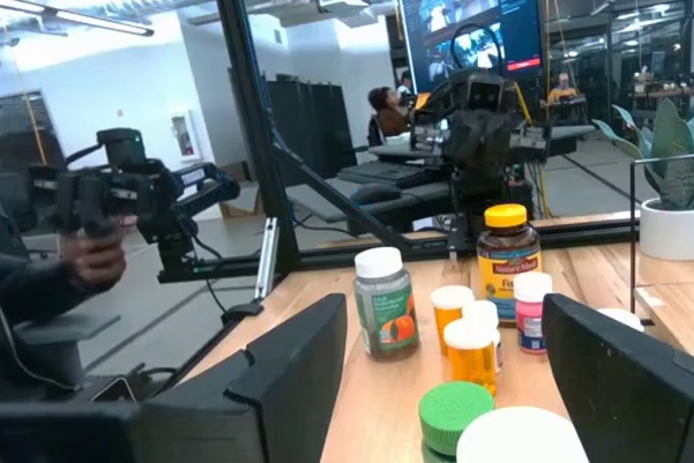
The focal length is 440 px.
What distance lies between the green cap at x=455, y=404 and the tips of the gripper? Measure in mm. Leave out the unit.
168
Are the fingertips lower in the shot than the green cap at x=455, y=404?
no
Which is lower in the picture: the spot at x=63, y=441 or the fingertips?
the spot at x=63, y=441
